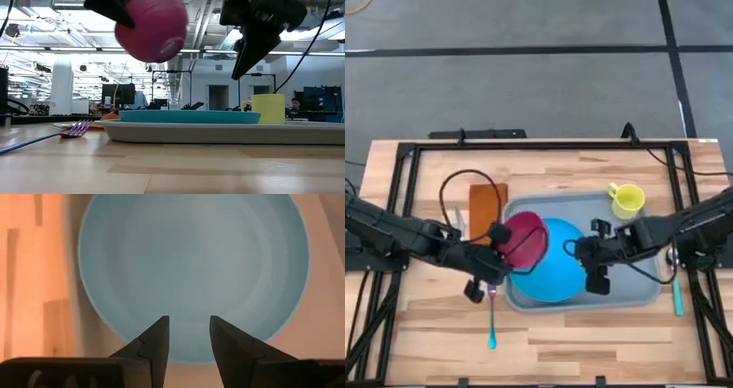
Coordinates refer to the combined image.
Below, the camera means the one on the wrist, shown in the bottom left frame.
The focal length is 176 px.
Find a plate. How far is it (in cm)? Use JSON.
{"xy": [194, 264], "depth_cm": 21.8}
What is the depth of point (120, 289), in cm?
20.5
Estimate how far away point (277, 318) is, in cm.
18.4
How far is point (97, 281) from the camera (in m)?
0.188
